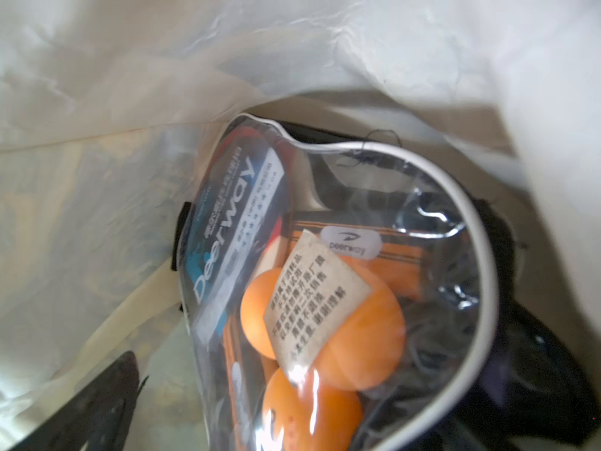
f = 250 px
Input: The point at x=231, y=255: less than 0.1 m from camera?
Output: No.
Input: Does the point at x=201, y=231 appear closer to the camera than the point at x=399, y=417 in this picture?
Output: No.
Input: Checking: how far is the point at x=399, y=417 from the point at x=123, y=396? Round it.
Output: 0.09 m.
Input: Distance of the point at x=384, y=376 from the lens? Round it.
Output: 0.08 m.
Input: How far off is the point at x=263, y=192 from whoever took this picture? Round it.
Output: 0.14 m.
